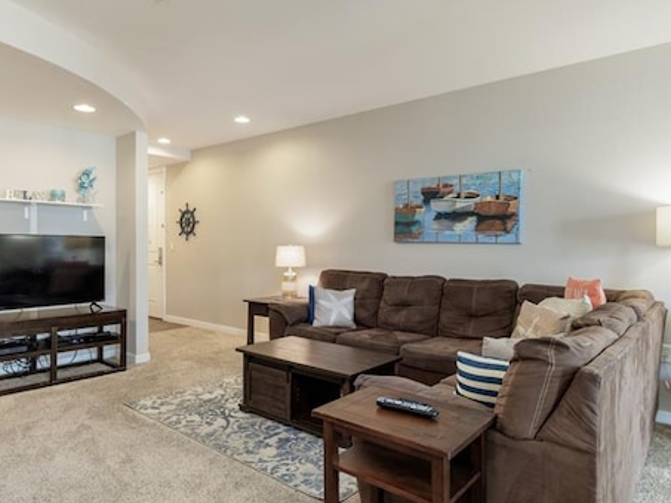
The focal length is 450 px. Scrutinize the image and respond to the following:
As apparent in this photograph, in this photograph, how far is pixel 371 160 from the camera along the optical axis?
4.71 metres

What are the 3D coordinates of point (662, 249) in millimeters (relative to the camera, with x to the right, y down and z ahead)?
(2255, -16, 3272)

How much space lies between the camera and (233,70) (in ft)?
11.7

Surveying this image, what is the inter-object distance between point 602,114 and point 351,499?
316cm

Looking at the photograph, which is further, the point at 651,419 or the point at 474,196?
the point at 474,196

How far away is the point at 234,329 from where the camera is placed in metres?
5.93

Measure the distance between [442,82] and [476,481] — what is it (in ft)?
10.6

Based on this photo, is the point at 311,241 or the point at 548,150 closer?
the point at 548,150

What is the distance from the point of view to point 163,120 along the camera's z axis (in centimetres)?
492

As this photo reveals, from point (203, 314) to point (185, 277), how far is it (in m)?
0.66

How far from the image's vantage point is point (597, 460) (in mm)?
1497

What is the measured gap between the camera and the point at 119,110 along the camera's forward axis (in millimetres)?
3849

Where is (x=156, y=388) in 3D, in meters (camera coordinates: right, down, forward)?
(-1.52, 1.16, 3.77)

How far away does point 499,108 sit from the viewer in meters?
3.90

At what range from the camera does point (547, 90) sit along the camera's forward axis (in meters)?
3.67

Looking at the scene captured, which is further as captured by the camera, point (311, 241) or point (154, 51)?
point (311, 241)

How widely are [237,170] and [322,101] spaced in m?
1.96

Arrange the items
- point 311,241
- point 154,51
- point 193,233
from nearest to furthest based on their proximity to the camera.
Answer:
point 154,51 → point 311,241 → point 193,233

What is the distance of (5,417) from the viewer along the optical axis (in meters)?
3.07

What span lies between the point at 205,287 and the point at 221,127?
2.27 m

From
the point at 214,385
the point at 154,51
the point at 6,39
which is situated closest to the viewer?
the point at 6,39

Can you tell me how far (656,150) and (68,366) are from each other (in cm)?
531

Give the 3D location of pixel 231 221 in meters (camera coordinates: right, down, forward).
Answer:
(-1.39, -0.41, 5.99)
